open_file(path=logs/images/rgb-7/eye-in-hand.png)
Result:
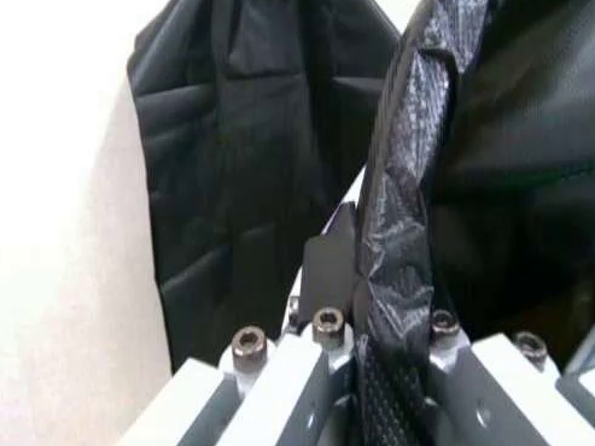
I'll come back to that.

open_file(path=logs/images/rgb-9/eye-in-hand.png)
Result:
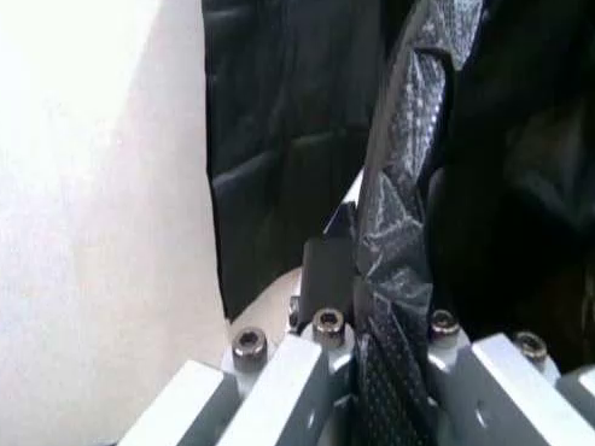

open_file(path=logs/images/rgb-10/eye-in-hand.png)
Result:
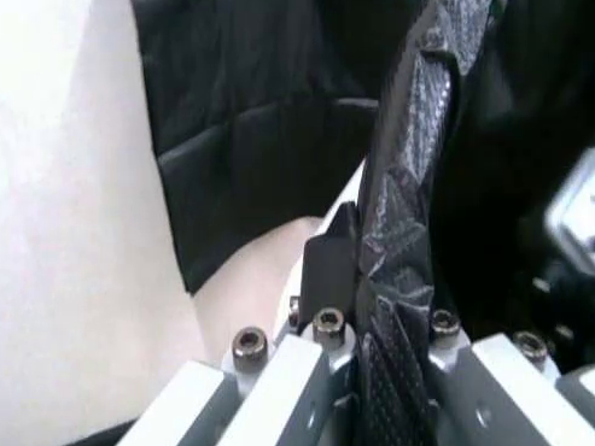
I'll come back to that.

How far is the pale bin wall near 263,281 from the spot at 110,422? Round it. 0.23 meters
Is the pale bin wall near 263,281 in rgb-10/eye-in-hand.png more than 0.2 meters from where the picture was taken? yes
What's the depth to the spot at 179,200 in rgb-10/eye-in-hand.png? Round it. 0.37 meters
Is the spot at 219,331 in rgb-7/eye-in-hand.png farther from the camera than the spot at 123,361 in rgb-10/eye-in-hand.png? no
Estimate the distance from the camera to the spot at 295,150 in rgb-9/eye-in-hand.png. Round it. 0.39 meters
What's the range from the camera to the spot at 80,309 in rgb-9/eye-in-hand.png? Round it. 0.42 meters
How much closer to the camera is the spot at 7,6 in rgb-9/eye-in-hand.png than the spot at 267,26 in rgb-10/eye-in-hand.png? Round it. 0.07 meters
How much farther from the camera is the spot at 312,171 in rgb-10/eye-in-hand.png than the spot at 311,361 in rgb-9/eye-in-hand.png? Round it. 0.38 meters
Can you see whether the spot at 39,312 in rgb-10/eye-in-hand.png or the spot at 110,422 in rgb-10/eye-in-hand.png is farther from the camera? the spot at 110,422 in rgb-10/eye-in-hand.png
